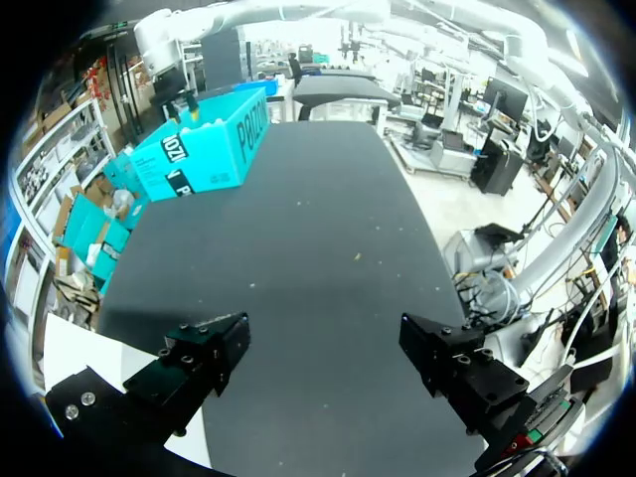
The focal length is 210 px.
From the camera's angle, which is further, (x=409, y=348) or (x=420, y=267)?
(x=420, y=267)

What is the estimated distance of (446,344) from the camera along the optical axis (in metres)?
0.063

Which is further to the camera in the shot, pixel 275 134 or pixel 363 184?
pixel 275 134

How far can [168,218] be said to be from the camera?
37.8 cm

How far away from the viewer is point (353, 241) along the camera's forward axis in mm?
340

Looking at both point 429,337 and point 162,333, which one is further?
point 162,333

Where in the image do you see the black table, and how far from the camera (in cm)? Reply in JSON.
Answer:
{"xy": [329, 230], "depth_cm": 35.6}

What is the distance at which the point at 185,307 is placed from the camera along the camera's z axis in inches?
10.26

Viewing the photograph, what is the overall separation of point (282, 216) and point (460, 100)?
95.93 inches

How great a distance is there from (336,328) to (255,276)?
139 millimetres

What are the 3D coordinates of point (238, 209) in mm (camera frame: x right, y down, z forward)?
(-170, -70, 389)

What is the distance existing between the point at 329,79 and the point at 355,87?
561mm

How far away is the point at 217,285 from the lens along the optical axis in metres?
0.287

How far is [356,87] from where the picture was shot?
1239mm

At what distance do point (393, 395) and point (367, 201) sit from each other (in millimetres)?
338

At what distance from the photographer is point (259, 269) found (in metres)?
0.306

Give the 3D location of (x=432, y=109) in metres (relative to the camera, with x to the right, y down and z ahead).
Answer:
(1.923, -2.379, 2.782)

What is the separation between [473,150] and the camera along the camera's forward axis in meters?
1.609
